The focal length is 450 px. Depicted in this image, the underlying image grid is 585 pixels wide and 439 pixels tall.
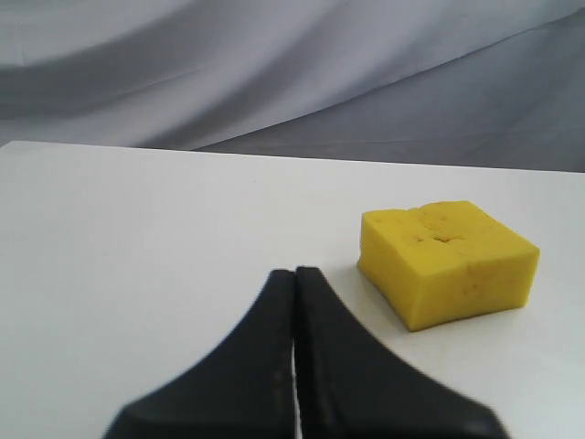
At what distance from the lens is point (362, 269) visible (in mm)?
401

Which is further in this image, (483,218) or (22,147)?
(22,147)

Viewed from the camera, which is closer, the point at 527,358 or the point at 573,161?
the point at 527,358

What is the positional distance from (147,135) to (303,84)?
1.306 ft

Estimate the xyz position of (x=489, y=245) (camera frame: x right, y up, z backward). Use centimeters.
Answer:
(14.9, -3.5, -33.9)

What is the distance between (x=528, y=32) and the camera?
0.988 metres

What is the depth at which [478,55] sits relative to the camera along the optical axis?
1.012m

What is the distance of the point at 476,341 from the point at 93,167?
50.1 cm

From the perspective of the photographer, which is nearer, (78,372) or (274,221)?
(78,372)

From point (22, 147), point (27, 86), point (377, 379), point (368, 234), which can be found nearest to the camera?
point (377, 379)

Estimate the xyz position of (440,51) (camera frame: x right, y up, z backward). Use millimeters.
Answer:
(332, 328, -1007)

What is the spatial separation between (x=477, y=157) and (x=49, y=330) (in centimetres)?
107.7

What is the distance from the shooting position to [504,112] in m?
1.084

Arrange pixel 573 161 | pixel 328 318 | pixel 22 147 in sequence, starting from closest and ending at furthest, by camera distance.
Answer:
1. pixel 328 318
2. pixel 22 147
3. pixel 573 161

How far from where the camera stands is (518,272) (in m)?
0.342

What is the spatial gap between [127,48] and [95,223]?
0.624m

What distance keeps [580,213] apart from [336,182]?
0.899 feet

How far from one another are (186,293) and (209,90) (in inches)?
29.72

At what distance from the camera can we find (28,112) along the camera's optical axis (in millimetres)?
1026

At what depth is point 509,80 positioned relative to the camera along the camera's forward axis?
104.2 centimetres

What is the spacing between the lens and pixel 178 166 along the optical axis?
0.604 m

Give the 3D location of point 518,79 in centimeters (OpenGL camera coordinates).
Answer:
(52.2, 27.5, -104.1)

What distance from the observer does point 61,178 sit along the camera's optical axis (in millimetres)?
571
